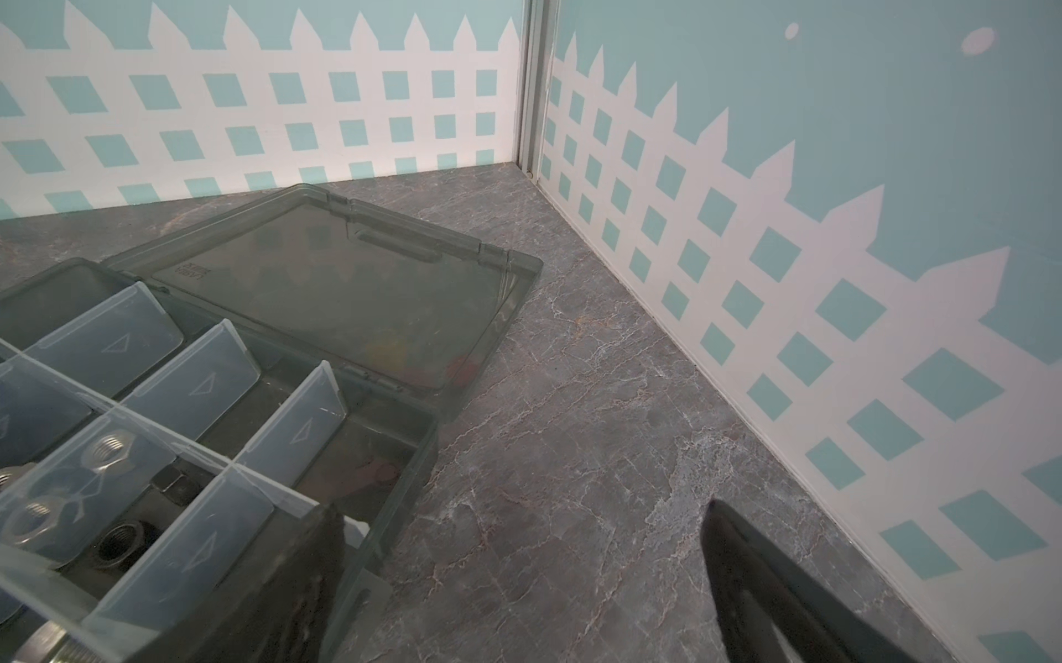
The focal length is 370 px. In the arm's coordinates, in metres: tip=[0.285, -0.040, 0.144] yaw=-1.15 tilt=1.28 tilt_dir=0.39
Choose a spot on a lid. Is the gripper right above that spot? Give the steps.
Lid: pixel (378, 288)
Spot straight below the gripper: (497, 633)
Offset right in the image ≈ -0.119 m
Offset up in the image ≈ 0.234 m
Image right, in the arm's axes = (cos(yaw), sin(yaw)) = (cos(-1.15), sin(-1.15)) = (0.408, -0.913)
Image up, in the arm's axes = (-sin(yaw), cos(yaw)) = (0.913, 0.408)
Move = offset right × image right + offset up × image up = -0.119 × (0.408, -0.913) + 0.234 × (0.913, 0.408) = (0.165, 0.204) m
Target = tip + move = (0.285, -0.040) + (0.165, 0.204) = (0.450, 0.164) m
Length of the move = √(0.165² + 0.204²) = 0.262 m
Lined up (within 0.02 m)? 0.262 ≥ 0.02, so no
